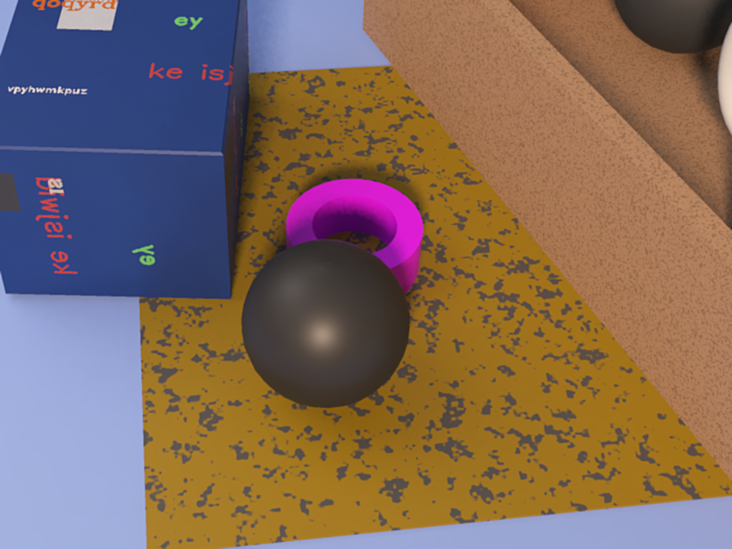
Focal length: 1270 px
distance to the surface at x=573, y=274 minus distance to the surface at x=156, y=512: 7 cm
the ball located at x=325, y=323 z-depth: 40 cm
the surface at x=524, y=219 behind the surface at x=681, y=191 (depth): 9 cm
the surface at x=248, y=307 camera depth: 42 cm
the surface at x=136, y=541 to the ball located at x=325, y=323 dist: 9 cm
